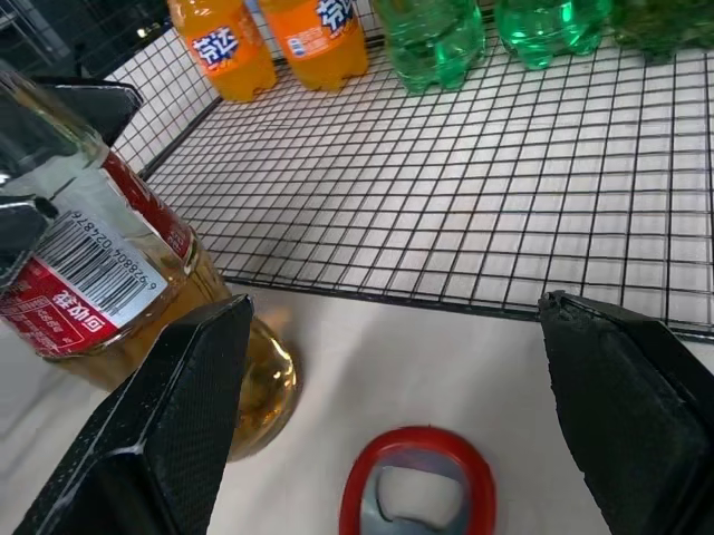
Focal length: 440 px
Q1. Between the point at (157,55) and the glossy red bottle opener at (423,490), how far is it? Report lengths in centimetres. Tell me briefly.
A1. I'd say 46.2cm.

Q2. Between the point at (363,119) and the point at (500,83), how far is it? Report lengths in centimetres. Tell me briefly.
A2. I'd say 9.2cm.

Q3. Between the point at (238,389) and the point at (520,224), how far is it? Report lengths in centimetres. Tell me briefly.
A3. I'd say 14.6cm.

Q4. Between the point at (37,307) and the point at (317,366), how far is it? Report lengths in centimetres. Tell me briefly.
A4. I'd say 10.2cm.

Q5. I want to know how far the point at (520,224) is from the camera. Report lengths in centimetres. Tell me briefly.
A5. It's 19.1cm away.

